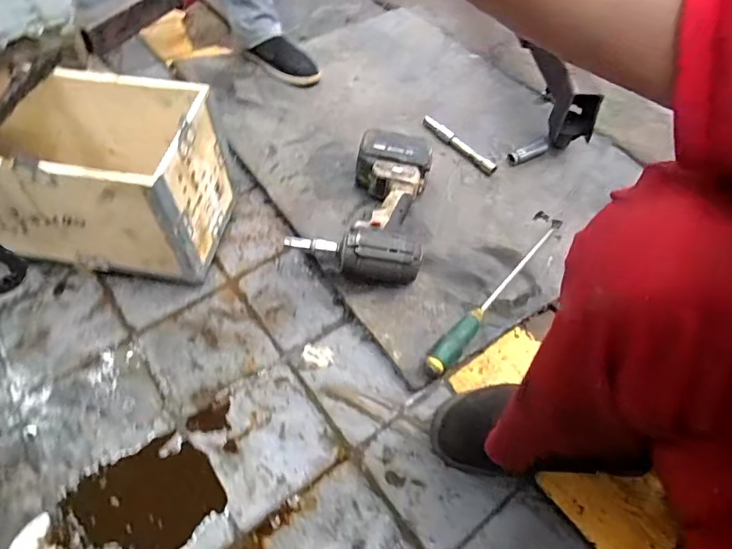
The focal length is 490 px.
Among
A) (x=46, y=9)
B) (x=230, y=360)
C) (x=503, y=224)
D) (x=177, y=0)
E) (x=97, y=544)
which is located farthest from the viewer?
(x=46, y=9)

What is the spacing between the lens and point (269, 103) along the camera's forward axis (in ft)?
3.222

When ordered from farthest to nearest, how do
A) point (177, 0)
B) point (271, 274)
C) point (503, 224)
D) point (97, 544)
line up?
point (177, 0)
point (503, 224)
point (271, 274)
point (97, 544)

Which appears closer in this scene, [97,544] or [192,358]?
[97,544]

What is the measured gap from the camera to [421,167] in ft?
2.632

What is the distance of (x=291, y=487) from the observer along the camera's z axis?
600mm

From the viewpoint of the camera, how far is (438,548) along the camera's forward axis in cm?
56.8

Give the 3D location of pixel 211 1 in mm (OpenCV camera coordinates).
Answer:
(-399, -709, 1241)

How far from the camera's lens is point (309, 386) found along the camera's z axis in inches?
26.26

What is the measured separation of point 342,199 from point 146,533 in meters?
0.529

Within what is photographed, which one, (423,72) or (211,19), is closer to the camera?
(423,72)

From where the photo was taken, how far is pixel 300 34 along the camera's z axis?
1.248 m

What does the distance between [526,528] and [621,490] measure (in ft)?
0.417

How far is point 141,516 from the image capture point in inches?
22.63

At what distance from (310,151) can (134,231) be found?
37.0 centimetres

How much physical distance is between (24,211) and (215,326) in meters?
0.284

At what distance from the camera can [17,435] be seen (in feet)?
2.026

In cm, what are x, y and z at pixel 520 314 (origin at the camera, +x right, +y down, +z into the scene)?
(22.5, 5.7, 72.2)

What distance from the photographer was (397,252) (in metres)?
0.691

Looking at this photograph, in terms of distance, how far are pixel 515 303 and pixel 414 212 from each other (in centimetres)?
22.2

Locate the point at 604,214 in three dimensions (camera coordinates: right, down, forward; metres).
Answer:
(0.144, -0.037, 0.296)

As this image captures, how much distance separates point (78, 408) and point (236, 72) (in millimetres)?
721
